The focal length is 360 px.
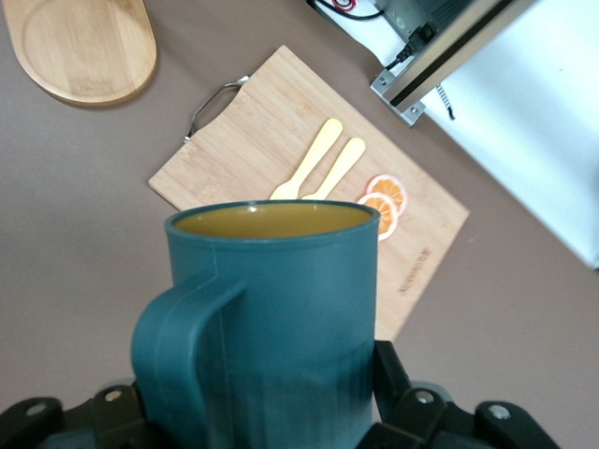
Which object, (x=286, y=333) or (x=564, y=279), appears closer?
(x=286, y=333)

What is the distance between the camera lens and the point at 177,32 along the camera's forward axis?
42.9cm

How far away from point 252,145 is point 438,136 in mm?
273

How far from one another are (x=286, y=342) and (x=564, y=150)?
68.1 cm

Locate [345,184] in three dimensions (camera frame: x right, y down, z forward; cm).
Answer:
(5.3, -5.3, 44.1)

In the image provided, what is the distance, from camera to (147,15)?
42.0 centimetres

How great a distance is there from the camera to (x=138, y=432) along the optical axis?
3.45 inches

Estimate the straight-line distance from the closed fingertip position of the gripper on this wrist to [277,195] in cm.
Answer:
26.7

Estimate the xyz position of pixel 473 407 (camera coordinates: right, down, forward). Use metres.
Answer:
(0.221, 0.231, 0.465)

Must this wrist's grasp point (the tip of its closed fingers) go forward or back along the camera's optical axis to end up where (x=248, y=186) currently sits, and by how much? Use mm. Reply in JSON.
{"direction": "forward", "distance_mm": 244}

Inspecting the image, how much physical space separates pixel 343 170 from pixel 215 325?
35.9 centimetres

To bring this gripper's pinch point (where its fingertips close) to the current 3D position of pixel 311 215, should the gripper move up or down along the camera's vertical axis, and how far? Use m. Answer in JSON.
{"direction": "up", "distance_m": 0.068}

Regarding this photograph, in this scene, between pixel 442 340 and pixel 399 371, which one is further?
pixel 442 340

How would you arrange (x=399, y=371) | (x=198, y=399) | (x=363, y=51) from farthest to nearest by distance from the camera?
(x=363, y=51), (x=399, y=371), (x=198, y=399)

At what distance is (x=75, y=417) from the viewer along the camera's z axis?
10.7cm

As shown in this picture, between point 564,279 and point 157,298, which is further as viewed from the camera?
point 564,279

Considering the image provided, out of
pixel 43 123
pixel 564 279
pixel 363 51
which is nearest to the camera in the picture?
pixel 43 123

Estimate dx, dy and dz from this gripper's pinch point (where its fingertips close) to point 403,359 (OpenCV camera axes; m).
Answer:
(0.136, 0.100, 0.284)

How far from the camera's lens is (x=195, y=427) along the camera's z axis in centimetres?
8.7

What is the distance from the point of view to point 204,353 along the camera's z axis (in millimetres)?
105

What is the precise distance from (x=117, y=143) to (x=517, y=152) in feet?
1.857

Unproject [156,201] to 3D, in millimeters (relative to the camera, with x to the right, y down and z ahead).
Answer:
(-159, -29, 394)

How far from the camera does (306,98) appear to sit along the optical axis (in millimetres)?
445

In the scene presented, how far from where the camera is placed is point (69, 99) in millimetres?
377

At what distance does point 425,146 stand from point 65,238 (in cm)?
45.1

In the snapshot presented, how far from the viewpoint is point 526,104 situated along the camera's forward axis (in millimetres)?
588

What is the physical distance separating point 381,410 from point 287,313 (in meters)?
0.063
